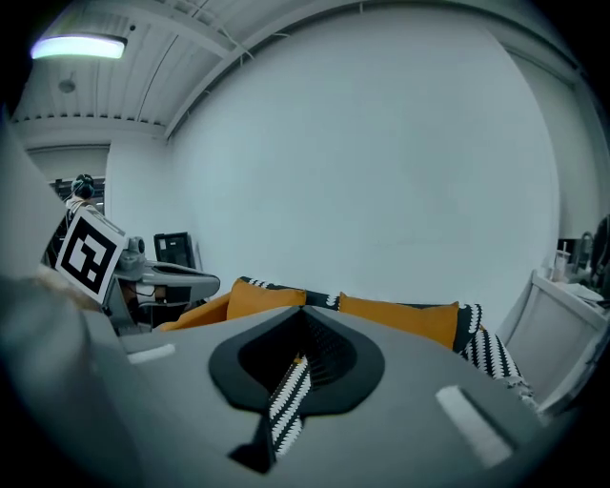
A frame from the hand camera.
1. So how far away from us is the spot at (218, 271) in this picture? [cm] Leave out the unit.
128.4
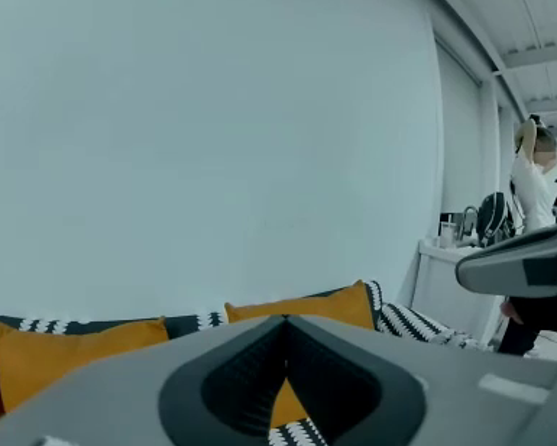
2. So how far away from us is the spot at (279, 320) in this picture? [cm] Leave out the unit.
10.2
